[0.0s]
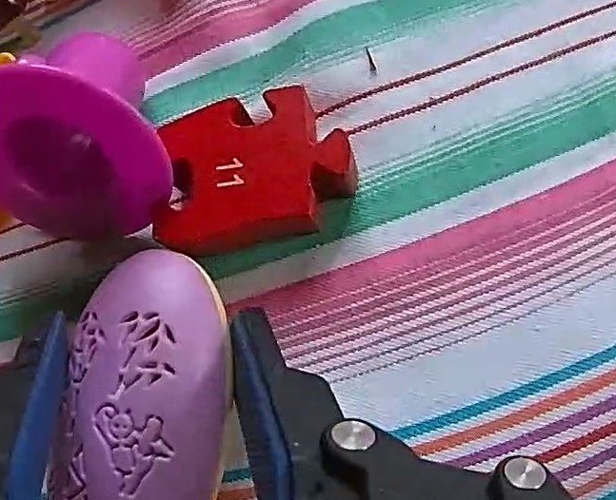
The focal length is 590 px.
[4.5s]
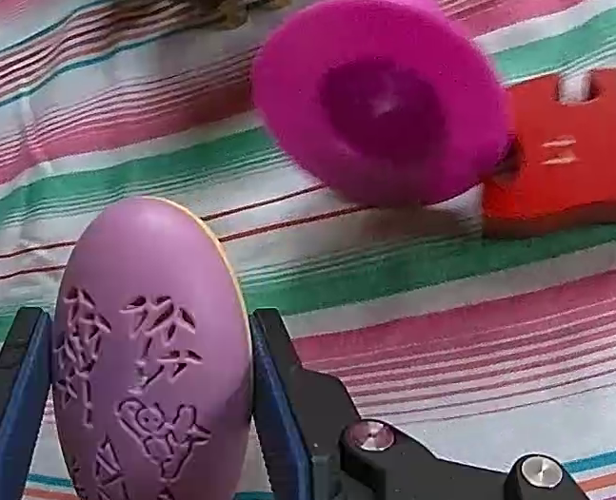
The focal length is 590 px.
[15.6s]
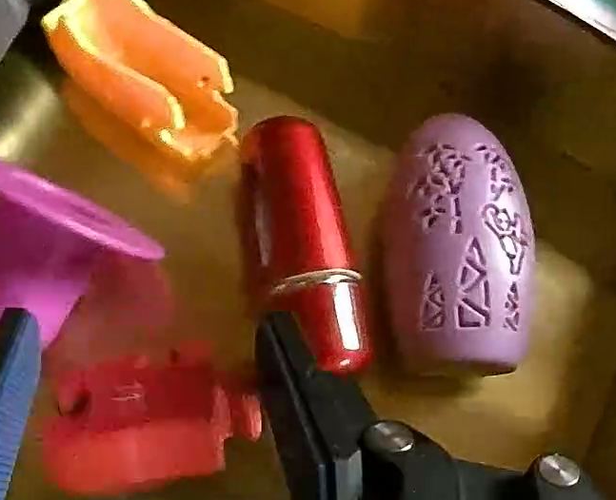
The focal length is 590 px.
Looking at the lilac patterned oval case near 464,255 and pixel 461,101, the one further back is pixel 461,101.
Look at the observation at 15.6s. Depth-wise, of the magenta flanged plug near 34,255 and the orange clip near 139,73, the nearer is the magenta flanged plug.
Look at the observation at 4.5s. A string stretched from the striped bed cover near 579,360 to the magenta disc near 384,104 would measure 7.2 centimetres.
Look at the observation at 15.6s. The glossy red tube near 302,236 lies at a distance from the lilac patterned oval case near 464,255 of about 4.0 centimetres.
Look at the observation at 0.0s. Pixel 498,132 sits 13.4 centimetres from the camera.
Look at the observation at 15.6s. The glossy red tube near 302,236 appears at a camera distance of 14.1 centimetres.
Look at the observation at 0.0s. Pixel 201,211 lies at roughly 12.9 centimetres from the camera.
